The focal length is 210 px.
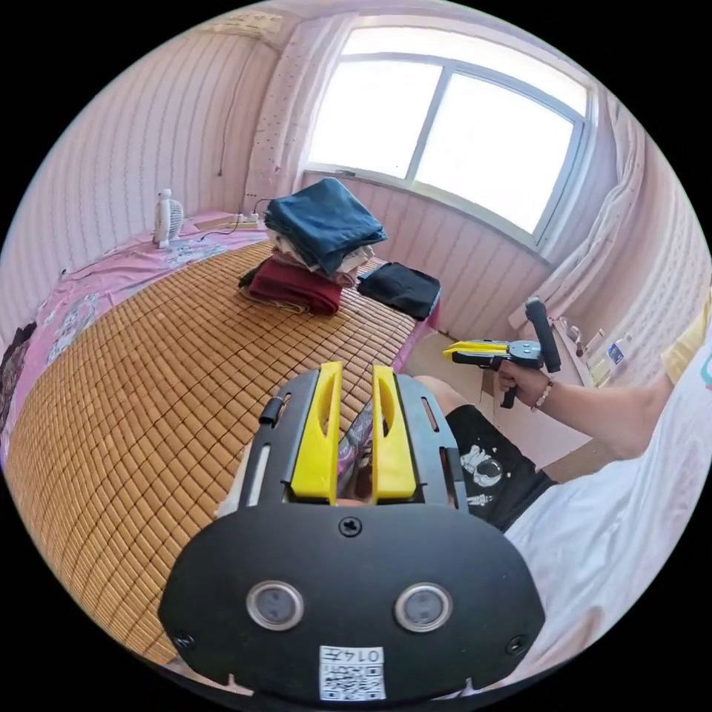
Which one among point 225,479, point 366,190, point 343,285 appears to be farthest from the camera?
point 366,190

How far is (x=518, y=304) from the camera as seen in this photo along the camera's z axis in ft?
4.373

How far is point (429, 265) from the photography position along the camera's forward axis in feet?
4.942

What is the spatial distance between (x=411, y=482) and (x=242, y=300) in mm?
706

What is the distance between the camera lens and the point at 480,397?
1448 mm

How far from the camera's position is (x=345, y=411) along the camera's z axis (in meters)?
0.427

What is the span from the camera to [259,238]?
99.6 centimetres

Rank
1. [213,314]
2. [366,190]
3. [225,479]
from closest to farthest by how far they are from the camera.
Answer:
[225,479]
[213,314]
[366,190]

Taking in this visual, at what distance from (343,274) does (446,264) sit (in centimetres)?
121.5

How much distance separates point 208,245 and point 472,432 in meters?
1.397

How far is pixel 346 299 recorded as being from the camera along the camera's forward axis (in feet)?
2.345

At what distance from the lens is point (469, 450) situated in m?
0.344

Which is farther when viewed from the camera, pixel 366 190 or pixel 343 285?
pixel 366 190

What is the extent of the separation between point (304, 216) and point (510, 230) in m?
1.528

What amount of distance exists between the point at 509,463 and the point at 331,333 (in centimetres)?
52.7

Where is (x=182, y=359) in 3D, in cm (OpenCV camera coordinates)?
(-42.9, -1.0, 40.3)

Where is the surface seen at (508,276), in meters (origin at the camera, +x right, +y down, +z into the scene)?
(1.137, -0.658, 1.256)

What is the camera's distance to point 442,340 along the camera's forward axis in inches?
70.24

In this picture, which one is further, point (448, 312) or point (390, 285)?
point (448, 312)

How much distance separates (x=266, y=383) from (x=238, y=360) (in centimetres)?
9.9

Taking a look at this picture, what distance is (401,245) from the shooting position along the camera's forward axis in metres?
1.511

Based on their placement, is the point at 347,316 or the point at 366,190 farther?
the point at 366,190

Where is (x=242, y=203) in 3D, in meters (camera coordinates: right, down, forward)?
(-1.279, -1.763, 1.688)
